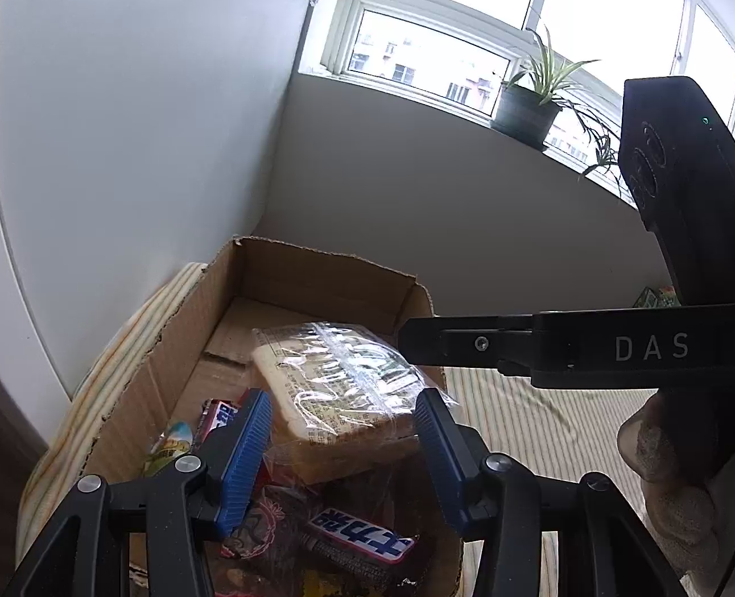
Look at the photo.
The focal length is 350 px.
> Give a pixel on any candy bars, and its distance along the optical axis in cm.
359,539, 13.6 centimetres
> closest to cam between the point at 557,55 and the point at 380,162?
The point at 380,162
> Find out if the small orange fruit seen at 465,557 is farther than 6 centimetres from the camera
Small orange fruit not visible
